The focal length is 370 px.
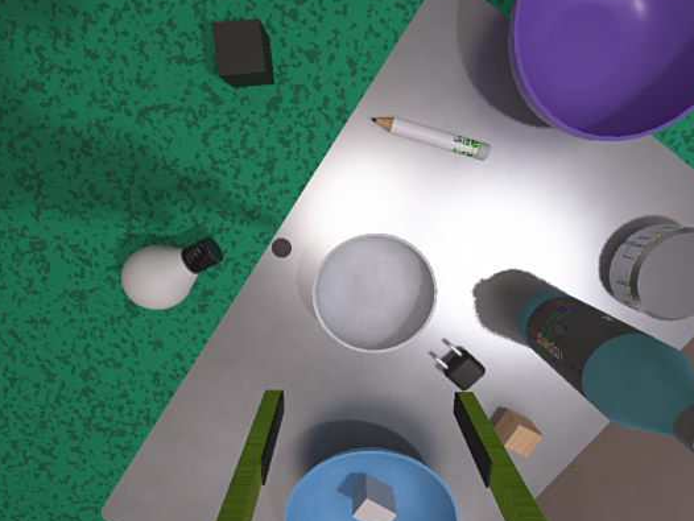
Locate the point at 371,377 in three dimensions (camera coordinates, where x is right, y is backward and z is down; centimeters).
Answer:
(2.5, -38.5, 12.4)

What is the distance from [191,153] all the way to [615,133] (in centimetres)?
35.5

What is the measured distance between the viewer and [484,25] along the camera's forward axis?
32.0 cm

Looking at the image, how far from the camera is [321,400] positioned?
0.391 metres

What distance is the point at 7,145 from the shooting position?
0.344m

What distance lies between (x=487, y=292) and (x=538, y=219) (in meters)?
0.082

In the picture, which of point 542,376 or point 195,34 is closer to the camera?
point 195,34

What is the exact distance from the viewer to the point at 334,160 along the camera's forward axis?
0.343 metres

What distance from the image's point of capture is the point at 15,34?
326 mm

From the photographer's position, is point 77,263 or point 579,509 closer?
point 77,263

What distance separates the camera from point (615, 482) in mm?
570

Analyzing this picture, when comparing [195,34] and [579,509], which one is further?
[579,509]

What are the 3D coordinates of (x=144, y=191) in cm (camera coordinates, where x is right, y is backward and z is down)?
(-19.1, -35.1, -6.4)

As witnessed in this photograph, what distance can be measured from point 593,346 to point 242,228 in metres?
0.307

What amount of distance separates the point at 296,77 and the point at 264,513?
1.533 feet

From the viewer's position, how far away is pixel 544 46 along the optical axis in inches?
12.55

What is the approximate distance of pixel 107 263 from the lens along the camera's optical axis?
365 mm
